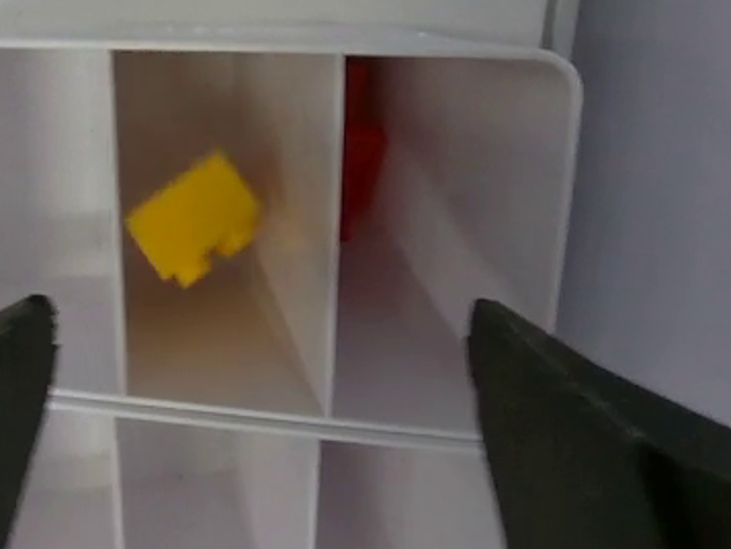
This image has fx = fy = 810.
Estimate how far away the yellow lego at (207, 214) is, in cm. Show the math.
True span ≈ 3.3 cm
Edges: (148, 257), (246, 187)
Apparent span = √((246 − 148)² + (257 − 187)²) = 120 px
Depth = focal length × true span / apparent span = 810 × 3.3 / 120 = 22.3 cm
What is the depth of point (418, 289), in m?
0.256
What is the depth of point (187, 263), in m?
0.217
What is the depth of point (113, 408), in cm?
21.4
